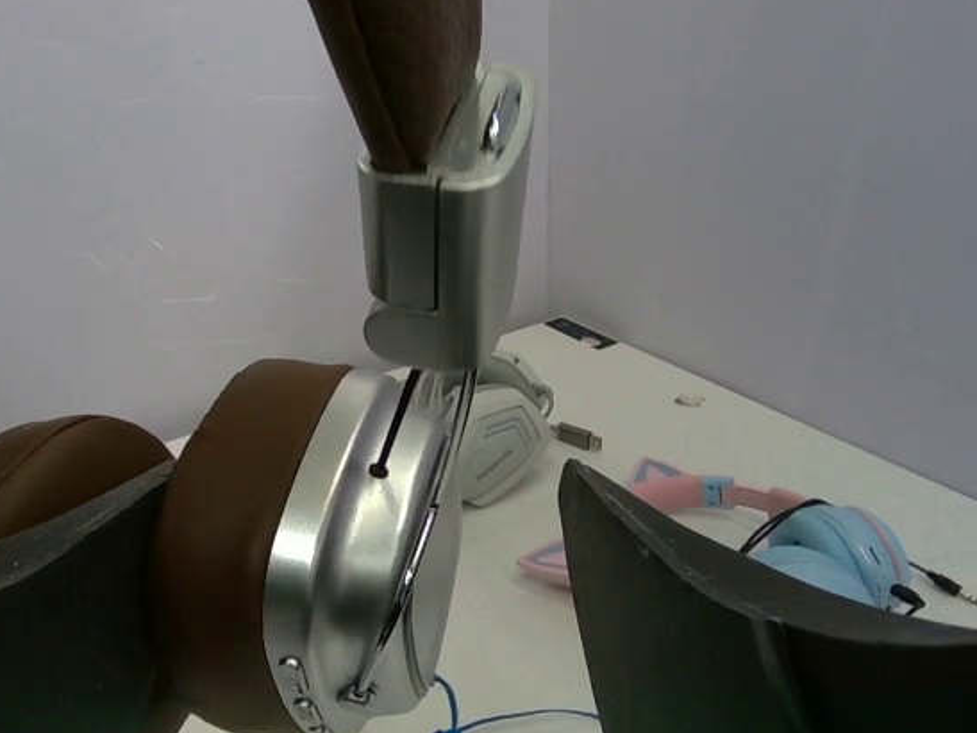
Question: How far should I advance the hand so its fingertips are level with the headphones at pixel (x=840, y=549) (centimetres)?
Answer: 11.5 cm

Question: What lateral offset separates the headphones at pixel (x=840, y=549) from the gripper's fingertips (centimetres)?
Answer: 26.7 cm right

